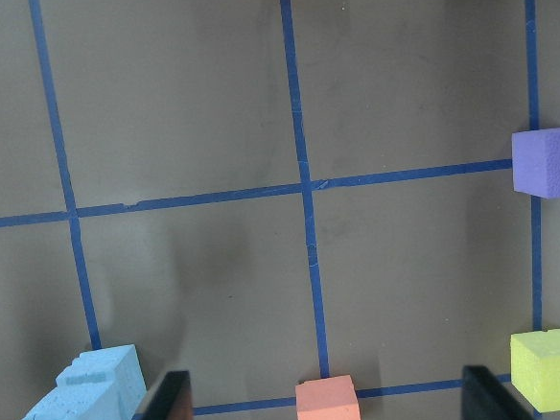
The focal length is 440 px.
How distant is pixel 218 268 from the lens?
0.474 metres

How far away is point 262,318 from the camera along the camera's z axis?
1.580ft

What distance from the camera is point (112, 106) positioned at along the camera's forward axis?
0.451 metres

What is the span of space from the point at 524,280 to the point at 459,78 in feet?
0.741

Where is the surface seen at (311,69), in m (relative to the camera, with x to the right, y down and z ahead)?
(0.031, -0.139, 0.440)

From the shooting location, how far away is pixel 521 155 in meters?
0.429

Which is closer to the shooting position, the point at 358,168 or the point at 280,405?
the point at 358,168

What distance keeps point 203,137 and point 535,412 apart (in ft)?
1.577

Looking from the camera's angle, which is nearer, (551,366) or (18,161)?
(551,366)

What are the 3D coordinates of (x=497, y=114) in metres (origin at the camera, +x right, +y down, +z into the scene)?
(0.220, -0.097, 0.442)

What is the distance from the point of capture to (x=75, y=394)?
40.1cm

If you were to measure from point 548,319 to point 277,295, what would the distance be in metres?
0.298

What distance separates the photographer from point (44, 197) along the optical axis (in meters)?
0.467

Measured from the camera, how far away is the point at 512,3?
0.425 m

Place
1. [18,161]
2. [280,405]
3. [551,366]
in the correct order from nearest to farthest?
1. [551,366]
2. [18,161]
3. [280,405]

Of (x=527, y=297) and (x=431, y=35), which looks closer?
(x=431, y=35)

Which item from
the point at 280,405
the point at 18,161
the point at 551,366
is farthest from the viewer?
the point at 280,405

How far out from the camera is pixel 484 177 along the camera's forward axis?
0.452 m

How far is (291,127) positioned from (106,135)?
0.188m

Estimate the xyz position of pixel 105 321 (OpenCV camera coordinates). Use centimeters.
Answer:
(-19.0, 12.2, 48.7)

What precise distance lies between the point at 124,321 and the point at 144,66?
0.882 feet

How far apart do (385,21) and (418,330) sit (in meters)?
0.323

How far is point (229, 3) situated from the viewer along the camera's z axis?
1.418 ft
